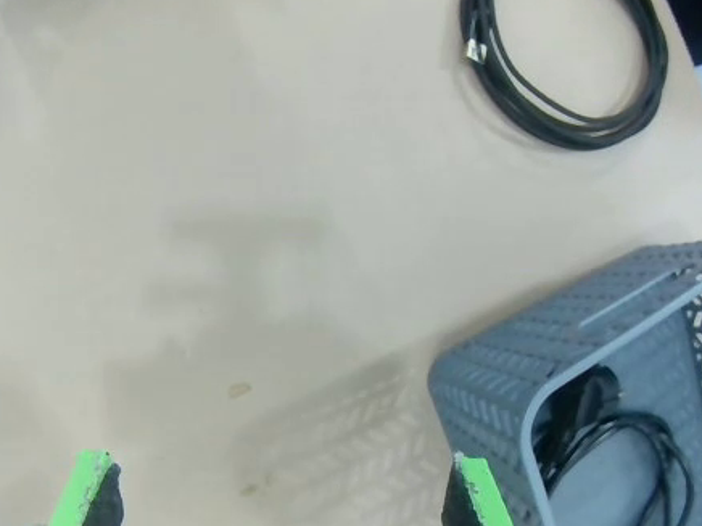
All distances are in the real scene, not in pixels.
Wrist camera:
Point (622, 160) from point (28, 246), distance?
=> around 376 mm
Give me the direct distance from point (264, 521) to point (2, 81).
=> around 296 mm
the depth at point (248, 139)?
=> around 312 mm
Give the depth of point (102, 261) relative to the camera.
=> around 293 mm
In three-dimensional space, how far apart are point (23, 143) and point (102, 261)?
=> around 81 mm
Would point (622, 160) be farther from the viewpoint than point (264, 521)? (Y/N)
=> Y
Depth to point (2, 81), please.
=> around 278 mm
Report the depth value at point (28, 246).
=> around 283 mm
